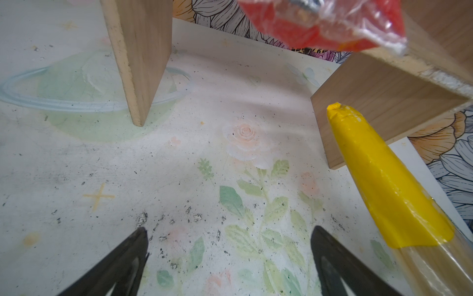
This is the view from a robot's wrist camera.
[request] What is the forward (approach-axis) distance from the jaw tips to the red-ended spaghetti pack? Tell me briefly.
[reply] Roughly 2.4 cm ahead of the tips.
[request] Side offset from my fingertips to the red-ended spaghetti pack? Tell me briefly.
[reply] Looks like 4.7 cm to the right.
[request] From the wrist camera's point of view, how high or low is the red-ended spaghetti pack relative to the gripper's aim? Tell me briefly.
[reply] Roughly 9.8 cm up.
